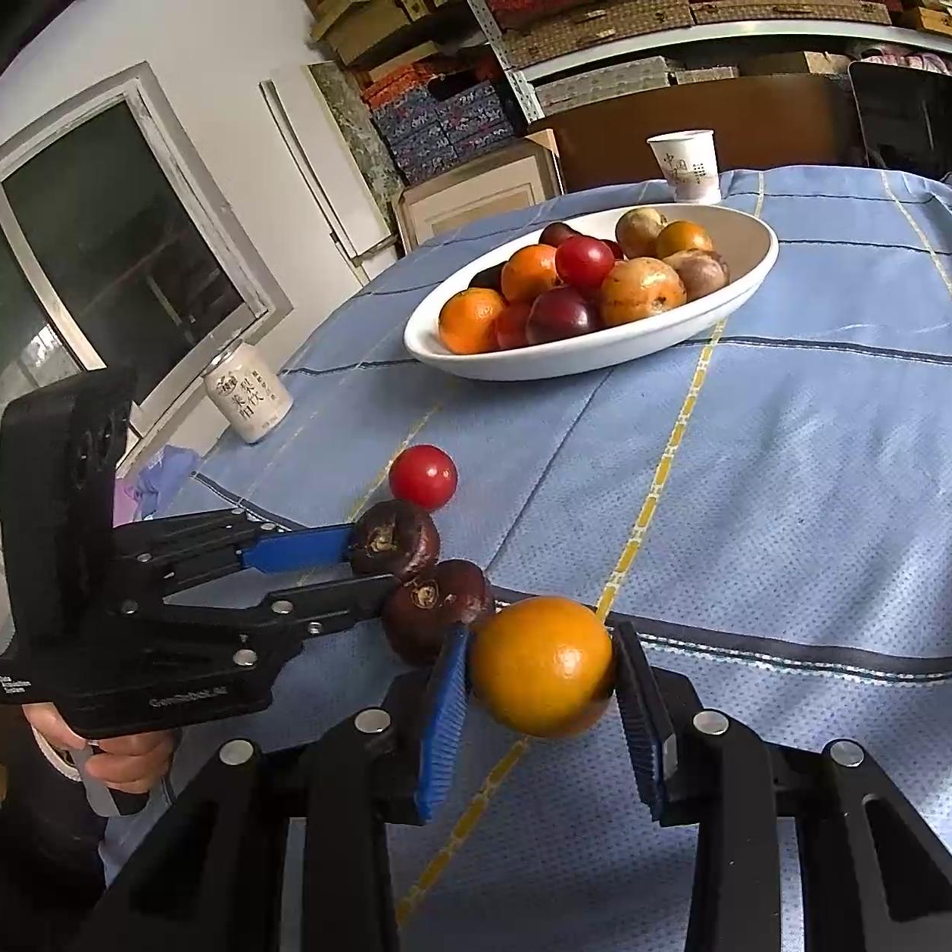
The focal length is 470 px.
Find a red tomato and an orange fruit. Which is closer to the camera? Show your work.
Red tomato: pixel (420, 473), depth ≈ 20.2 cm
Orange fruit: pixel (538, 657), depth ≈ 10.0 cm
Comparison: 10.0 < 20.2
Answer: orange fruit
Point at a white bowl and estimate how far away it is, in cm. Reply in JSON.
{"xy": [744, 241], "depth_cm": 25.4}
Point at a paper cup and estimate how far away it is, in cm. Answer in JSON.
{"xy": [685, 155], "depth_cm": 35.5}
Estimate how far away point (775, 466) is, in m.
0.16
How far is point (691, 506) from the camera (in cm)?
16.9
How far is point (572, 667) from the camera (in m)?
0.10
